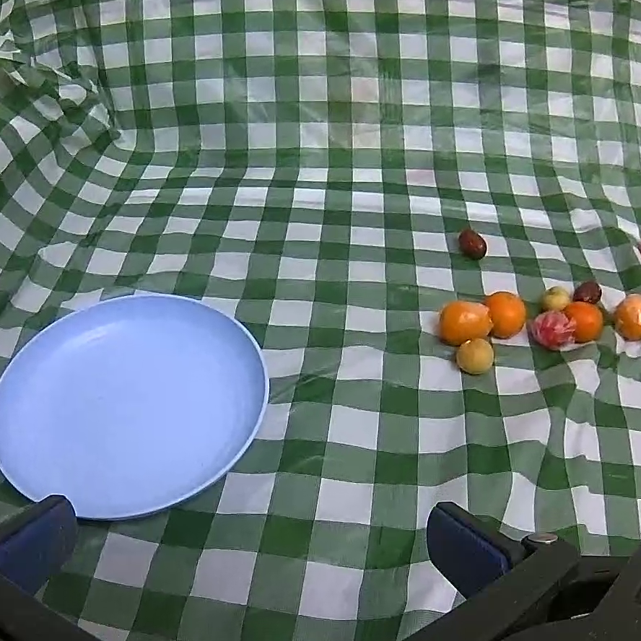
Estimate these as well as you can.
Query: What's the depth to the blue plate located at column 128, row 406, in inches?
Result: The camera sees the blue plate located at column 128, row 406 at a depth of 15.1 inches.
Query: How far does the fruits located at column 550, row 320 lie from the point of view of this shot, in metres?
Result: The range from the camera to the fruits located at column 550, row 320 is 0.386 metres.
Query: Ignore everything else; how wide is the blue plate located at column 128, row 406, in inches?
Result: The width across the blue plate located at column 128, row 406 works out to 7.9 inches.
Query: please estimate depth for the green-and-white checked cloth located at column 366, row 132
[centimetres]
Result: The estimated depth of the green-and-white checked cloth located at column 366, row 132 from the camera is 58.2 centimetres.
